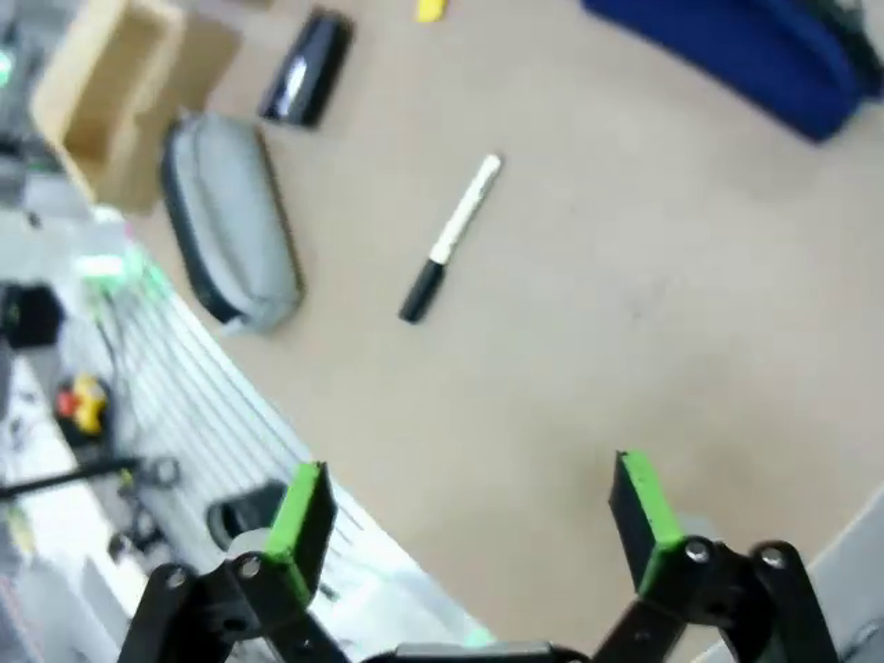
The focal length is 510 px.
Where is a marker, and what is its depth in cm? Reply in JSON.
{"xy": [453, 239], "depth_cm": 35.6}
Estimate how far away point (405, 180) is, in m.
0.379
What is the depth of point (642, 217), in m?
0.308
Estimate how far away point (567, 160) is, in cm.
32.7
